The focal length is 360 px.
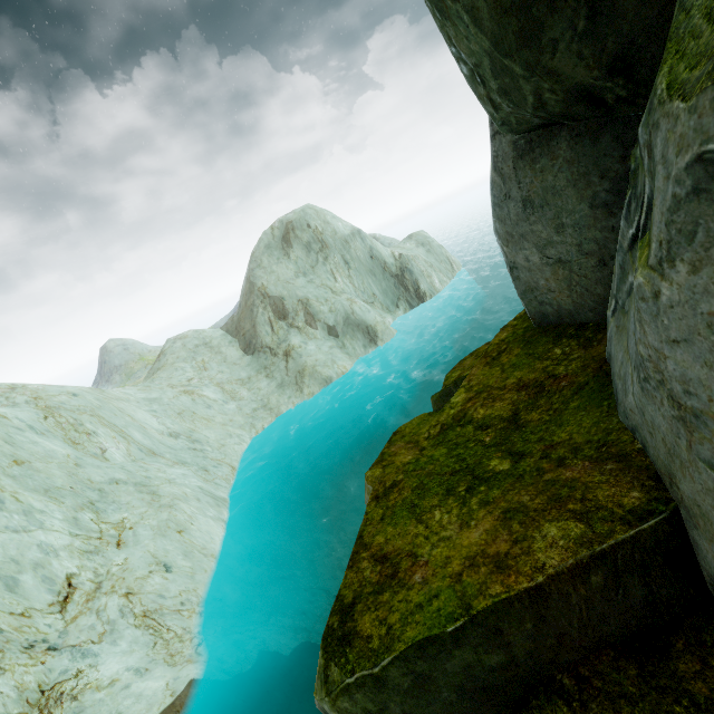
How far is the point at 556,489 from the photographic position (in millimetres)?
3102

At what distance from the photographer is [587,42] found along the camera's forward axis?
229 centimetres

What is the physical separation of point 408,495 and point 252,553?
14.5 meters

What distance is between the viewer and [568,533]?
269 centimetres

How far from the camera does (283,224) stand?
34844 mm

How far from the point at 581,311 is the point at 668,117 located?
3.79 meters

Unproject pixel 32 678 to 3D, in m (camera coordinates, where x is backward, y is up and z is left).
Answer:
(-9.41, -8.49, 8.55)

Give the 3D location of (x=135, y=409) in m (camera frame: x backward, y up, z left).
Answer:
(-20.30, -3.01, 12.59)

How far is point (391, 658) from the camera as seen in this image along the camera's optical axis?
2.64 m

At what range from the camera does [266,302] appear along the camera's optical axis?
1232 inches

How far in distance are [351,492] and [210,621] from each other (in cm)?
1145

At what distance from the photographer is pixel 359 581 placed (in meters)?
3.45

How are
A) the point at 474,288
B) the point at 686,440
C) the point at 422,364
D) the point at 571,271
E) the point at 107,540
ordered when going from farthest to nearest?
the point at 474,288 → the point at 422,364 → the point at 107,540 → the point at 571,271 → the point at 686,440

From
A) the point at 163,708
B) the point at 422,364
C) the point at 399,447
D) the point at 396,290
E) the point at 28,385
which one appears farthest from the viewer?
the point at 396,290

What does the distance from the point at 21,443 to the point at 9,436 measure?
1.48 feet

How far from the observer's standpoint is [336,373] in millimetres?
27594

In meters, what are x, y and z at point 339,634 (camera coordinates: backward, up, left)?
(-3.02, -2.35, 0.15)

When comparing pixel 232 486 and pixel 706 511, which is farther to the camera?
pixel 232 486

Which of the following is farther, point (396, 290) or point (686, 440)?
point (396, 290)

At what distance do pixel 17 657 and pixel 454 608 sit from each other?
44.0ft

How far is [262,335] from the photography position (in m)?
30.2

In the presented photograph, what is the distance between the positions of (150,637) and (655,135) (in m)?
15.8

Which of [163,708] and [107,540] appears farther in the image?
[107,540]
